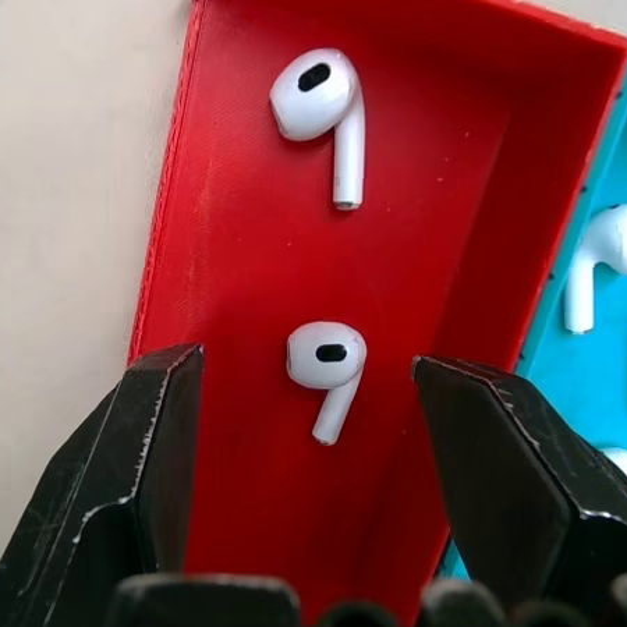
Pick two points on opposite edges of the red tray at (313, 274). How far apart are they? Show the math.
Actual size: about 7.6 cm
Opposite edges: (155, 216), (519, 350)
Apparent size = sqrt((519 - 155)^2 + (350 - 216)^2) = 388 px
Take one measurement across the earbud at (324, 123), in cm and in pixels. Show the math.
Actual size: about 3.1 cm
Opposite edges: (302, 55), (353, 208)
Apparent size = sqrt((353 - 302)^2 + (208 - 55)^2) = 161 px
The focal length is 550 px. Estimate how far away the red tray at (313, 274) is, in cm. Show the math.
Depth = focal length * actual size / apparent size = 550 * 7.6 / 388 = 10.8 cm
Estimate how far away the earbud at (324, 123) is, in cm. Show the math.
Depth = focal length * actual size / apparent size = 550 * 3.1 / 161 = 10.6 cm
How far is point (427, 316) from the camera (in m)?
0.129
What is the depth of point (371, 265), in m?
0.124
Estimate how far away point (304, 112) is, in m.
0.105
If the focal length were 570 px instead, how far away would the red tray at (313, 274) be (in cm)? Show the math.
Depth = focal length * actual size / apparent size = 570 * 7.6 / 388 = 11.2 cm
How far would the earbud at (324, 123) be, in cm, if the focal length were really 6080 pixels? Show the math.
Depth = focal length * actual size / apparent size = 6080 * 3.1 / 161 = 117.1 cm
